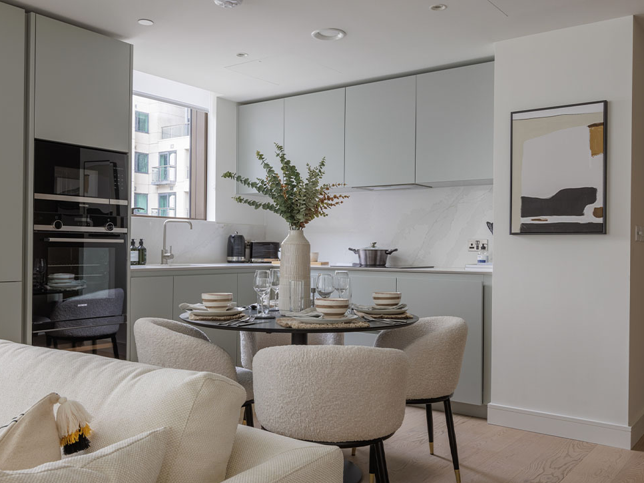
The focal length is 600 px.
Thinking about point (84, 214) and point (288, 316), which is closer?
point (288, 316)

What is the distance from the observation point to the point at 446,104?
166 inches

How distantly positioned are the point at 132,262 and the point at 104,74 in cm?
140

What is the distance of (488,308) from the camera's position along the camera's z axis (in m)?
3.86

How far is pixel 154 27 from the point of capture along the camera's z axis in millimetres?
3552

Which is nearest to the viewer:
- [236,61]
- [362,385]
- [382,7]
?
[362,385]

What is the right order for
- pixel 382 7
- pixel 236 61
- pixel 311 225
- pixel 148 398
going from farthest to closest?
1. pixel 311 225
2. pixel 236 61
3. pixel 382 7
4. pixel 148 398

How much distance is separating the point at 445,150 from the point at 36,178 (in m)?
2.63

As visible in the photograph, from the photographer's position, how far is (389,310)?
8.52ft

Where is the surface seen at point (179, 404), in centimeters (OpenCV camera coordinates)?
(-26, 30, 109)

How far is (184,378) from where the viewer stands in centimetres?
114

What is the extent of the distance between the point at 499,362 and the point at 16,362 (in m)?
3.02

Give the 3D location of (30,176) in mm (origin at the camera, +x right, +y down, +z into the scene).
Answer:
(-1579, -354, 3238)

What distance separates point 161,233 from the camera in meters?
4.83

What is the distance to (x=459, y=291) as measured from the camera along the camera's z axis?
12.9 ft

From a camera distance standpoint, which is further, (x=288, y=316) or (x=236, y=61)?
(x=236, y=61)

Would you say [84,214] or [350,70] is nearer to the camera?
[84,214]

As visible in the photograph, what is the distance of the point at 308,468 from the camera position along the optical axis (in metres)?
1.13

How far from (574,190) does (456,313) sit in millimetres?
1058

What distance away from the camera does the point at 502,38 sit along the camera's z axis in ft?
12.2

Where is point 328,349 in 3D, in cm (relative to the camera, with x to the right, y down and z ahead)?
(2, 38, 209)

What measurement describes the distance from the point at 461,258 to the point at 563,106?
1.46 m

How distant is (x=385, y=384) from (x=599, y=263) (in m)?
1.91
